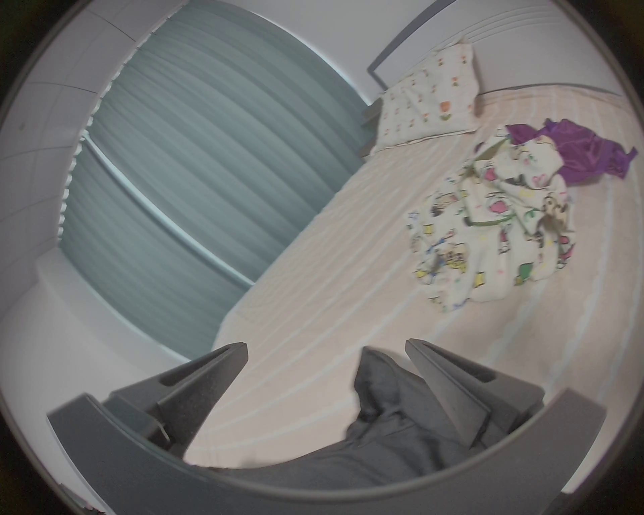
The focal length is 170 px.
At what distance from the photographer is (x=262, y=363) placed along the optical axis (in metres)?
0.468

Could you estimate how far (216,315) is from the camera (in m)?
1.557

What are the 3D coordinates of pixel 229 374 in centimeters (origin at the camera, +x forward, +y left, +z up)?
(7.1, 4.6, -5.8)

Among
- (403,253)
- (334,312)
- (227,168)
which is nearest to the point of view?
(403,253)

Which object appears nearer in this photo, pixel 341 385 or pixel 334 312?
pixel 341 385

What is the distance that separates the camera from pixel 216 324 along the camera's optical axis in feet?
5.260

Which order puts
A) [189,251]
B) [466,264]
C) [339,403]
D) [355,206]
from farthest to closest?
[189,251] → [355,206] → [339,403] → [466,264]

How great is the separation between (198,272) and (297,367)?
4.767ft

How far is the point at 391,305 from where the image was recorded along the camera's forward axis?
0.952 ft

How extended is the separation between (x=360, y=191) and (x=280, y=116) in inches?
36.28

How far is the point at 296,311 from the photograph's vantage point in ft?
1.708

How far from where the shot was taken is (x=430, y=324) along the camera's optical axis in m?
0.216

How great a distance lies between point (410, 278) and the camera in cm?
29.2

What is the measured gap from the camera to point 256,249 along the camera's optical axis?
1.412 meters

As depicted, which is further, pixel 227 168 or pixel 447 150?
pixel 227 168

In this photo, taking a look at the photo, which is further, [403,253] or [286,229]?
[286,229]

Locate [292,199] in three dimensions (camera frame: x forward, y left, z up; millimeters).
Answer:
(1313, 225, 457)

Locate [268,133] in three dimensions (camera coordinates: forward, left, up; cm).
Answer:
(107.9, 38.7, 90.6)

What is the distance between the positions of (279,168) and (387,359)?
134.1 centimetres

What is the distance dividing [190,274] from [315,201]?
1.284 m

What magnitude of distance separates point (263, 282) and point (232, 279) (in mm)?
612

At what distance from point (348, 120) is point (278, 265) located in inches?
49.36

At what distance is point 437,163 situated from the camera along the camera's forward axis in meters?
0.429
